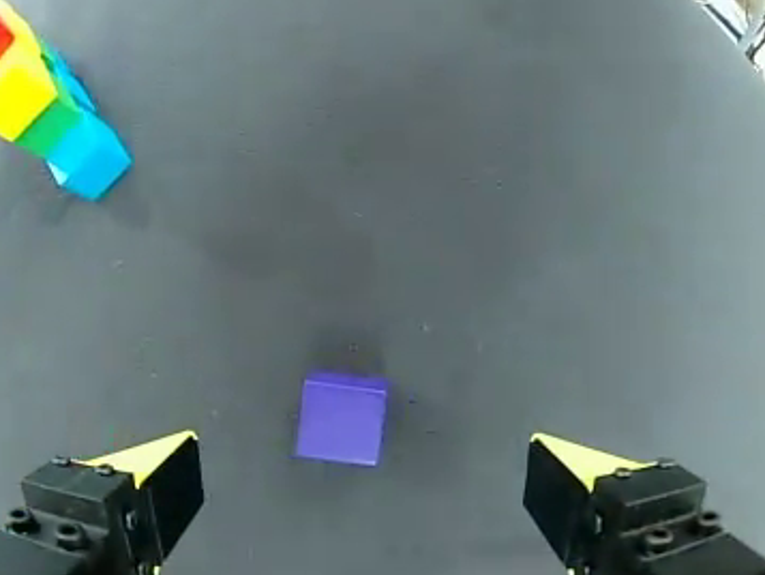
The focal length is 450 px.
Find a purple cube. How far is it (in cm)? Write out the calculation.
Pixel: (341, 419)
Endpoints: (298, 413), (385, 424)
Size in the image = sqrt((385 - 298)^2 + (424 - 413)^2) = 88 px
Actual size: about 3.2 cm
Depth = focal length * actual size / size in the image = 450 * 3.2 / 88 = 16.4 cm
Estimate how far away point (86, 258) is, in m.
0.200
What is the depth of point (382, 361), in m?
0.189
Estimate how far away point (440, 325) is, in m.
0.189
